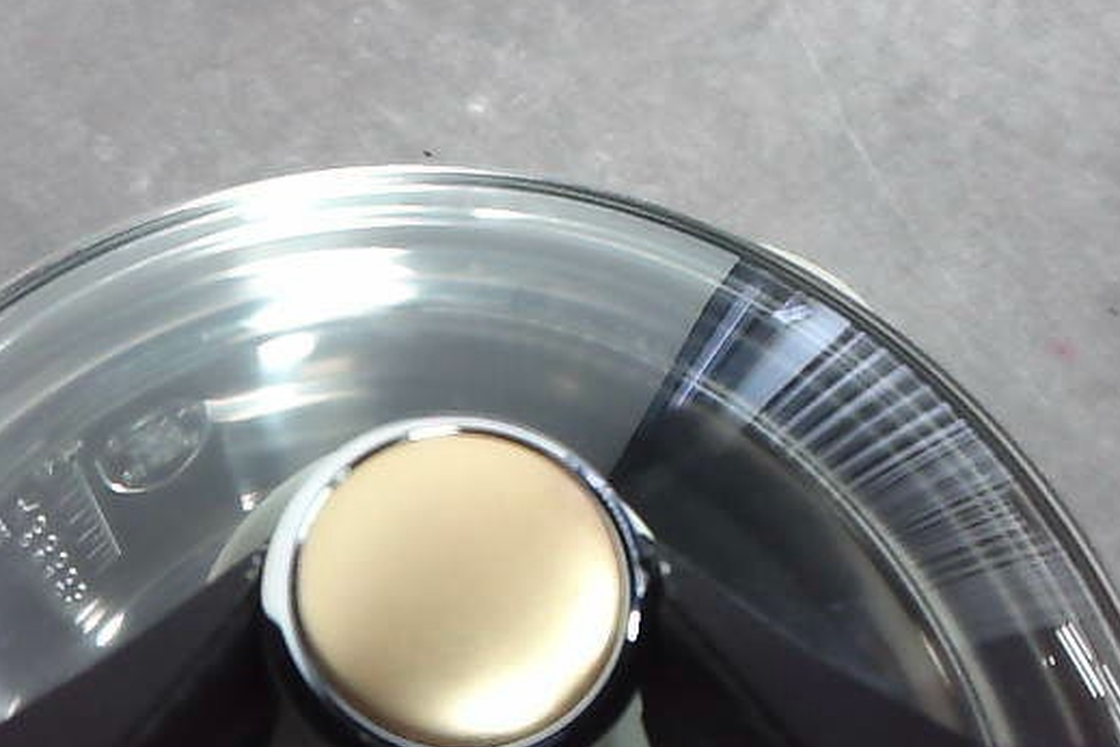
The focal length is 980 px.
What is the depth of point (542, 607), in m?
0.103
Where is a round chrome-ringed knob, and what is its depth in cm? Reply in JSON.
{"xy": [452, 575], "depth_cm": 10.5}
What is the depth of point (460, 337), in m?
0.209
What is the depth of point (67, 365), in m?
0.194
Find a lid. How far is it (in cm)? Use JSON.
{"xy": [74, 463], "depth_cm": 19.5}
